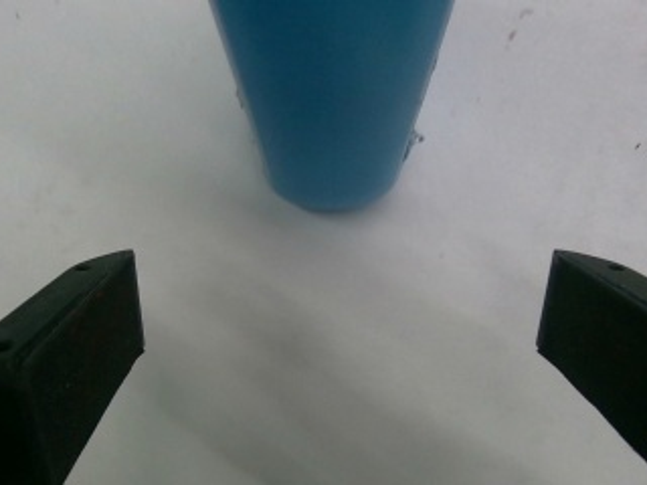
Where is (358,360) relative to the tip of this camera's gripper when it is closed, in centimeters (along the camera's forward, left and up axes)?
(1.5, -0.8, -2.8)

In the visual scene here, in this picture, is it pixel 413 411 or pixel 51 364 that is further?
pixel 413 411

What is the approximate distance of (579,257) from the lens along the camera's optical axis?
87 millimetres

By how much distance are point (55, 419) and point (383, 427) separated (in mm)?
86

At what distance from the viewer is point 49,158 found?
0.483 feet

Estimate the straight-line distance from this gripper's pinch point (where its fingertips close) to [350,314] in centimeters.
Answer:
2.4

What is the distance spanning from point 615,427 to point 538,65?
0.121 meters

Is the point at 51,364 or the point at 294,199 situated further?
the point at 294,199

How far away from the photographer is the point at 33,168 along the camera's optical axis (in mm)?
146

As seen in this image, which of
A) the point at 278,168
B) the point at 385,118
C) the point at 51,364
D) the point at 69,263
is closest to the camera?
the point at 51,364

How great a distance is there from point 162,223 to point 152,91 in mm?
50

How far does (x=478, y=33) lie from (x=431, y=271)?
0.291ft

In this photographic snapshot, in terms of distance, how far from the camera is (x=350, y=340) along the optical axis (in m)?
0.129

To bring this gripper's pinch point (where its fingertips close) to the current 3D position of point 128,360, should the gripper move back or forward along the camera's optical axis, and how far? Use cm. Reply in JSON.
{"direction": "back", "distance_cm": 2.8}

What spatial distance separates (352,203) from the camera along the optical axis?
0.126 meters

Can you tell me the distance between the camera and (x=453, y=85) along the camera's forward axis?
152 mm

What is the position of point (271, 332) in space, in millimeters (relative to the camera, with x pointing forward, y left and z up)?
(130, 15, -27)

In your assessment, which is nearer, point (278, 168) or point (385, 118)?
point (385, 118)

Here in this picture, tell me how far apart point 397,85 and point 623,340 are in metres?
0.057

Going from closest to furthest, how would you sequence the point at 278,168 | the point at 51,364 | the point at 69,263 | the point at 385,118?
the point at 51,364, the point at 385,118, the point at 278,168, the point at 69,263

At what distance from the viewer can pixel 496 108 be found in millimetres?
149

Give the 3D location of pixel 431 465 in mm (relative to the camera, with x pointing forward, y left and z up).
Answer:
(120, -29, -60)

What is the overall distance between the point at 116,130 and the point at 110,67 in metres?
0.027

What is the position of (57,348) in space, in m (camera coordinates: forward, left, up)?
(0.062, 0.039, -0.016)

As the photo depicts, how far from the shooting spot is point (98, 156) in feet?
0.482

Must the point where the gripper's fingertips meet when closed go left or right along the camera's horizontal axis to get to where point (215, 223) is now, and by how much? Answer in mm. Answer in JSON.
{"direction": "left", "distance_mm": 37}

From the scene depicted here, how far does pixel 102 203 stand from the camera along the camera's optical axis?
142mm
